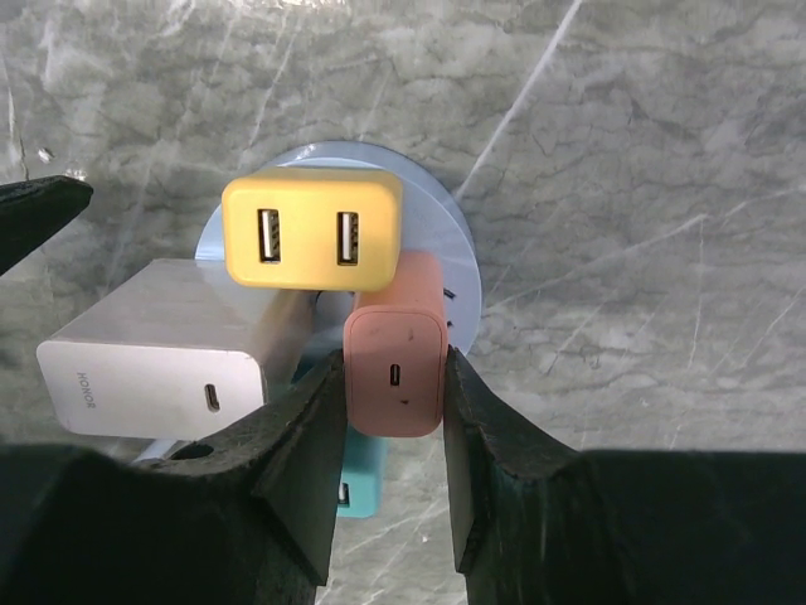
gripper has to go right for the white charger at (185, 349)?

Nope.

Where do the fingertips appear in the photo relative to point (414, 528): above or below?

The fingertips appear above point (414, 528) in the photo.

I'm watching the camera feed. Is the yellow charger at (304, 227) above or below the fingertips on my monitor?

The yellow charger at (304, 227) appears above the fingertips in the photo.

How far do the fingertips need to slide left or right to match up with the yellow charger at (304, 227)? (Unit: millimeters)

Approximately 19 mm left.

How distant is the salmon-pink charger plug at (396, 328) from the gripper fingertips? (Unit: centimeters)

Approximately 2.5 cm.

